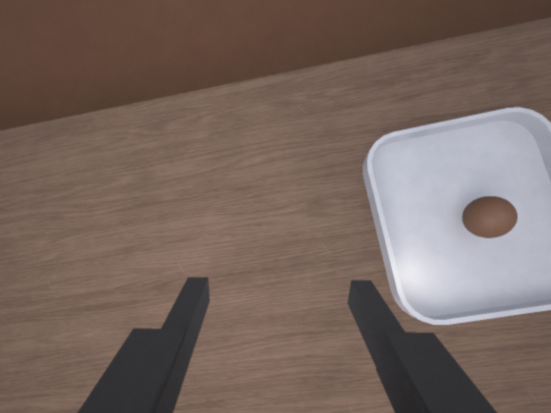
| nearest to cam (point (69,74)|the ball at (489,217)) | the ball at (489,217) |
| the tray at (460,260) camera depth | 10.0 inches |
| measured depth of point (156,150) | 12.4 inches |
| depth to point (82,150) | 12.8 inches |
